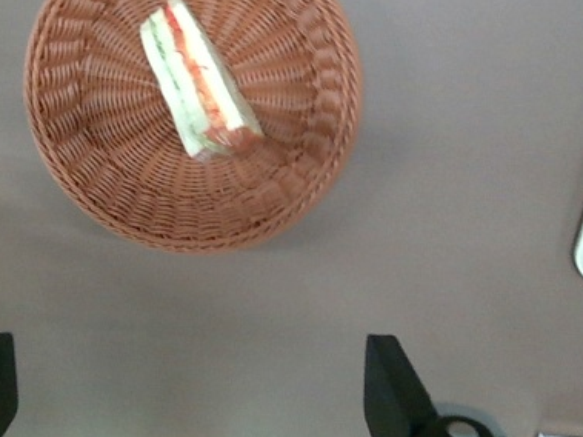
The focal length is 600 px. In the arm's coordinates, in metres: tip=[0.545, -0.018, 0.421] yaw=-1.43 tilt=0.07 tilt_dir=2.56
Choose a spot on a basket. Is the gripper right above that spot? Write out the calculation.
Basket: at (88, 166)
Where the gripper would land: (238, 137)
Offset right in the image ≈ -0.146 m
Offset up in the image ≈ -0.046 m
Image right, in the arm's axes = (cos(yaw), sin(yaw)) = (cos(-1.43), sin(-1.43)) = (0.140, -0.990)
Image up, in the arm's axes = (-sin(yaw), cos(yaw)) = (0.990, 0.140)
Move = offset right · image right + offset up · image up = -0.146 · (0.140, -0.990) + (-0.046) · (0.990, 0.140) = (-0.066, 0.138) m
Target = tip + move = (0.545, -0.018) + (-0.066, 0.138) = (0.479, 0.120) m
Distance to move = √((-0.066)² + 0.138²) = 0.153 m
Lined up (within 0.02 m)? 0.153 ≥ 0.02, so no
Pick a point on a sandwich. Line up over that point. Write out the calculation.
Sandwich: at (196, 79)
Where the gripper would land: (238, 137)
Offset right in the image ≈ -0.034 m
Offset up in the image ≈ 0.041 m
Image right, in the arm's axes = (cos(yaw), sin(yaw)) = (cos(-1.43), sin(-1.43)) = (0.140, -0.990)
Image up, in the arm's axes = (-sin(yaw), cos(yaw)) = (0.990, 0.140)
Move = offset right · image right + offset up · image up = -0.034 · (0.140, -0.990) + 0.041 · (0.990, 0.140) = (0.036, 0.039) m
Target = tip + move = (0.545, -0.018) + (0.036, 0.039) = (0.581, 0.021) m
Distance to move = √(0.036² + 0.039²) = 0.053 m
Already lined up (within 0.02 m)? 0.053 ≥ 0.02, so no
